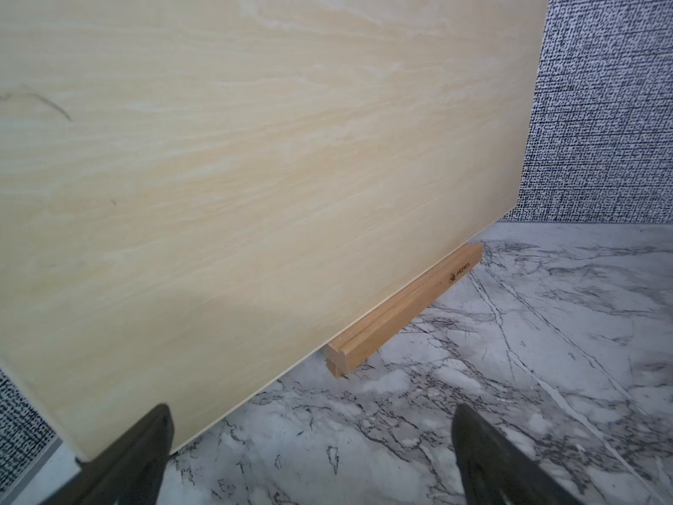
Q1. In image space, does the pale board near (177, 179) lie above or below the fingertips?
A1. The pale board near (177, 179) appears above the fingertips in the picture.

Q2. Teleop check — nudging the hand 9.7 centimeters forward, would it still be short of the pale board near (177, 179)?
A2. Nope

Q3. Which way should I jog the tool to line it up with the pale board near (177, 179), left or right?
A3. Left, that's it.

